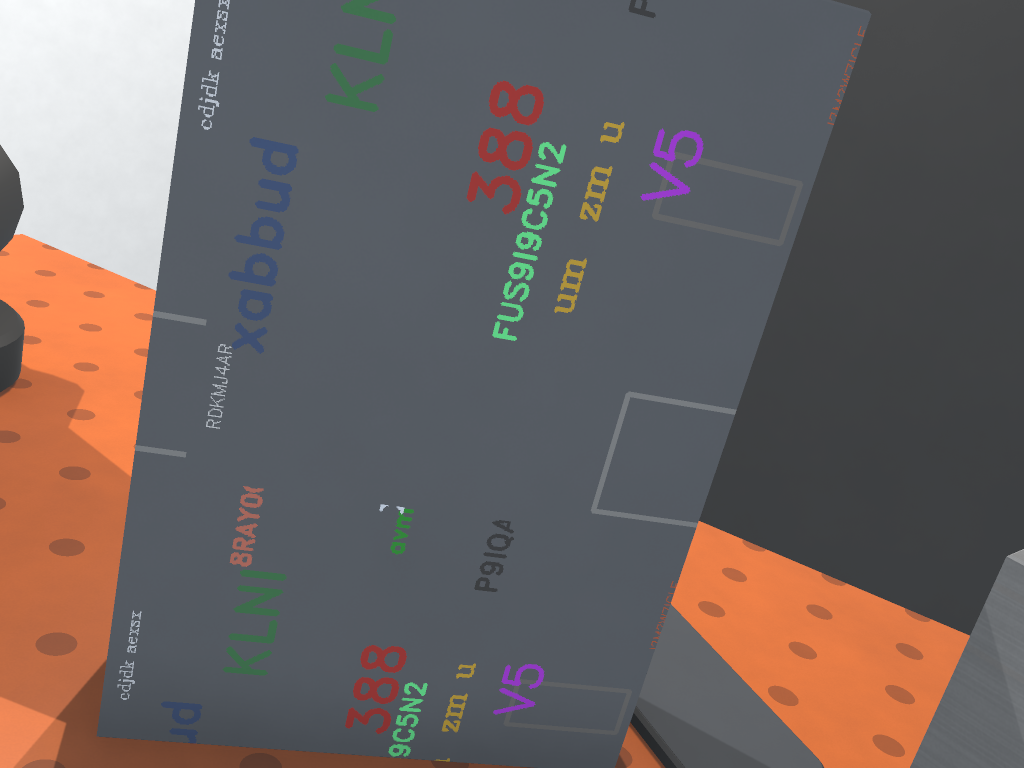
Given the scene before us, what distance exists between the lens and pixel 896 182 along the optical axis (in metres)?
0.726

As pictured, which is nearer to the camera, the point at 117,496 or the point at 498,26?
the point at 498,26

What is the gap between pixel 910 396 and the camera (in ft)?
2.465

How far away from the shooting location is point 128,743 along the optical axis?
0.359 m

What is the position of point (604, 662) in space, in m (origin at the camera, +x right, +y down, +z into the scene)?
(0.034, 0.102, 0.384)

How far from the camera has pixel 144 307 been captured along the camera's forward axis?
2.495 ft

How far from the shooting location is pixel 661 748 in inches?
16.43

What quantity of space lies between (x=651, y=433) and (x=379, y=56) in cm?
14.9

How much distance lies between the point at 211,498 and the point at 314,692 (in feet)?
0.275

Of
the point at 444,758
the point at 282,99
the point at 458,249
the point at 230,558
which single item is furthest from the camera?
the point at 444,758

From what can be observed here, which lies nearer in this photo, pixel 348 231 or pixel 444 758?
pixel 348 231

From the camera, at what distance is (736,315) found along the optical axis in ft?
1.117

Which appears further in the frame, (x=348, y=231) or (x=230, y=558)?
(x=230, y=558)

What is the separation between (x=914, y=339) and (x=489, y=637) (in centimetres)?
48.9

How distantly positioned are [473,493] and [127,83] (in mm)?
2755

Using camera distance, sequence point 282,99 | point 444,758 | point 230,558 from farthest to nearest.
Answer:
point 444,758, point 230,558, point 282,99

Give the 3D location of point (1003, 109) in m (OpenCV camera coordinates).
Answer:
(0.324, -0.181, 0.689)

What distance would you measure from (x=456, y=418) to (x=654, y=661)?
195 mm

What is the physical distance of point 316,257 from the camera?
30.9 cm

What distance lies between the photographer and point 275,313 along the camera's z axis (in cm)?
31.3

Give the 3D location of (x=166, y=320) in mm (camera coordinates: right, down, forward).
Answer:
(-102, -19, 308)

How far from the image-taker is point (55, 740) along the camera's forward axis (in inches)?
13.87

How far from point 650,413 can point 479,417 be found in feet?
0.189
